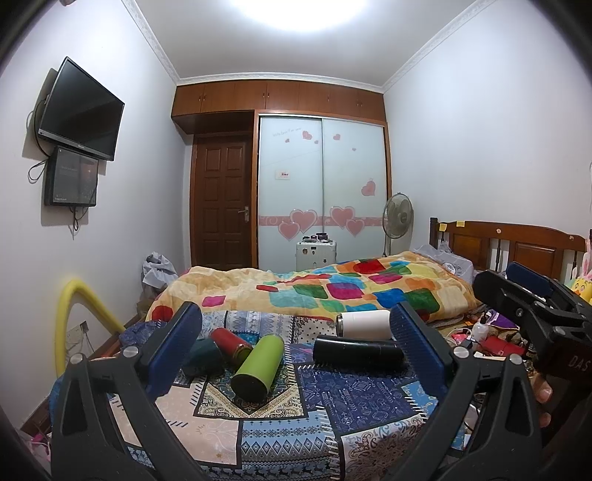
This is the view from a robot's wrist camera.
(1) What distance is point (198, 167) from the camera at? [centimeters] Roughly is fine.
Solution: 275 cm.
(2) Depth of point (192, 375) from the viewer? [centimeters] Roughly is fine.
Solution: I'd estimate 35 cm.
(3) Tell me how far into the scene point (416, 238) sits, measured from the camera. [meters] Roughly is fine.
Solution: Close to 1.98 m.
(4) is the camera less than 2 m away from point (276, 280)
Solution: Yes.
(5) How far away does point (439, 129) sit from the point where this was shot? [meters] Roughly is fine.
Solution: Maybe 1.48 m.
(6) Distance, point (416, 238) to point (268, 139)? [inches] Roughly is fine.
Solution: Roughly 72 in in a straight line.
